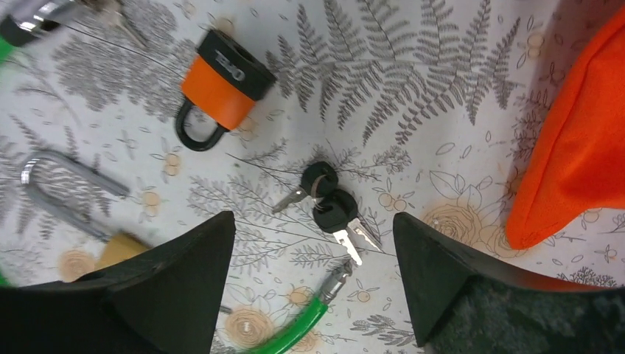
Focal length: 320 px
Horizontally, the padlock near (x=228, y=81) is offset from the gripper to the left.
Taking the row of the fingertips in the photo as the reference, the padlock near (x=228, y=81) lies above it.
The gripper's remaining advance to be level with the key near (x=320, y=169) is 5.6 centimetres.
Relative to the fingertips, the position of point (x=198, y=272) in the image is lower.
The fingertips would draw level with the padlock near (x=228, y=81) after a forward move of 7.7 centimetres.
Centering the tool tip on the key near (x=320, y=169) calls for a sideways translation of 0.4 centimetres to the right.
